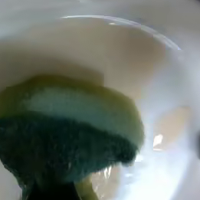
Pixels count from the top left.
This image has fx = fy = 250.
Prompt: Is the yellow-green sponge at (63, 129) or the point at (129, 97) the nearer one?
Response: The yellow-green sponge at (63, 129), I think.

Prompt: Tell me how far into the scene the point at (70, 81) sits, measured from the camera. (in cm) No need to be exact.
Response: Somewhere near 10 cm.

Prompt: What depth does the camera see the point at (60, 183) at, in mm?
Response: The depth is 84 mm.

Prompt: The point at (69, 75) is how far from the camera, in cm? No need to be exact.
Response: 10 cm.

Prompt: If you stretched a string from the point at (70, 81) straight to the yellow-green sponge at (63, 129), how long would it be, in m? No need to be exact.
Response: Around 0.02 m.

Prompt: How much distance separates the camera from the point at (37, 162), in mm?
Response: The camera is 83 mm from the point at (37, 162).

